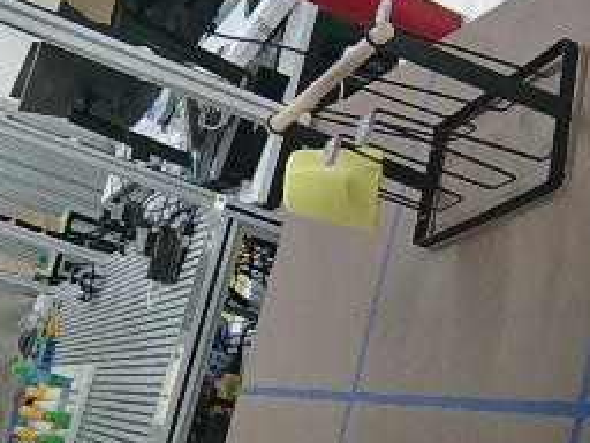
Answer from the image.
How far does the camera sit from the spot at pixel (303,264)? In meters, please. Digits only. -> 1.38
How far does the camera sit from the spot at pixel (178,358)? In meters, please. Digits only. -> 2.05
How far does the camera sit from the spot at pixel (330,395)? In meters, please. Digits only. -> 1.15
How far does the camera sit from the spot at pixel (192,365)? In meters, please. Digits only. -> 2.04
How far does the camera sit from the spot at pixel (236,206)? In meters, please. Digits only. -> 2.11
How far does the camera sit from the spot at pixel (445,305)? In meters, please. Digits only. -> 0.96
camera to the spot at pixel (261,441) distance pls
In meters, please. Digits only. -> 1.31
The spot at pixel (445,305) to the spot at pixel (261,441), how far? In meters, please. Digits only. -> 0.44
